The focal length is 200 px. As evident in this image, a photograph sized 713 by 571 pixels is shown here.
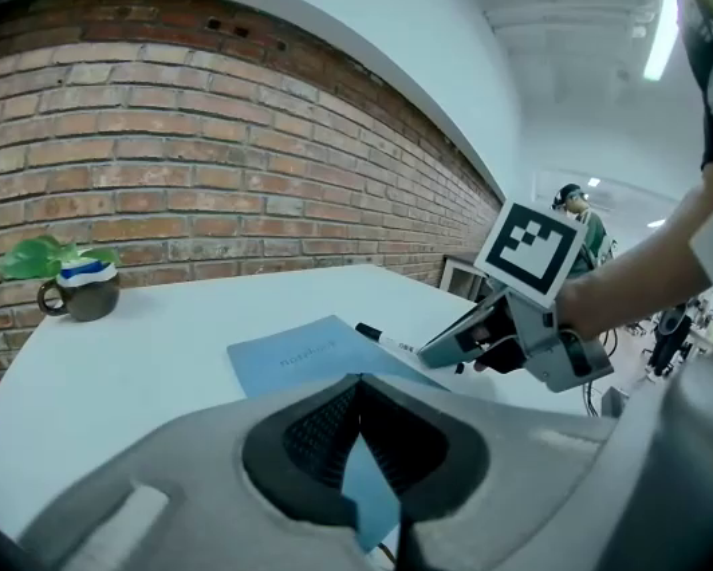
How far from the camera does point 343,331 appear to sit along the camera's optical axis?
0.872 ft

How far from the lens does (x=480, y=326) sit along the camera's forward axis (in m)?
0.160

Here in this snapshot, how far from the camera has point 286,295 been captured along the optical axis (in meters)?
0.366

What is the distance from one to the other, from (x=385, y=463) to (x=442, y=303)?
40.4 centimetres

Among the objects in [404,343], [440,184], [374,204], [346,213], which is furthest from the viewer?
[440,184]

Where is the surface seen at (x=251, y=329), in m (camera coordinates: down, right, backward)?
(0.059, -0.140, -0.252)

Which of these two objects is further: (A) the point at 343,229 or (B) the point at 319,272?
(A) the point at 343,229

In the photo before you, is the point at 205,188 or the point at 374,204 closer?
the point at 205,188

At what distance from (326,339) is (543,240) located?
9.29 inches

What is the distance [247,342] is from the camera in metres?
0.216

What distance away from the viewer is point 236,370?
17.5 cm

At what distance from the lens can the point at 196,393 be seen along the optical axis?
0.470 ft

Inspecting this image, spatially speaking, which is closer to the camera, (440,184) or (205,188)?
(205,188)

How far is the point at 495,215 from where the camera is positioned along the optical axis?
215.1 cm

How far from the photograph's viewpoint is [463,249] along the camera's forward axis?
5.335ft

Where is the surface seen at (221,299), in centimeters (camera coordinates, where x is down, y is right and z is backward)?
(2.6, -22.7, -30.9)

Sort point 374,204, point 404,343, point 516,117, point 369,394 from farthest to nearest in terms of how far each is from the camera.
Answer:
point 516,117 → point 374,204 → point 404,343 → point 369,394

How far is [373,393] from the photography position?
91 mm

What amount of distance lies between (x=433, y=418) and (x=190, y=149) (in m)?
0.600

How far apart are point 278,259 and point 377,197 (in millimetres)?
456

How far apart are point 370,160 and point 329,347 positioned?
70.6cm

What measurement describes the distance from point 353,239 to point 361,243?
4.9 centimetres

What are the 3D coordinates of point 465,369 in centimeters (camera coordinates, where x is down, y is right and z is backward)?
(10.9, 13.9, -23.3)
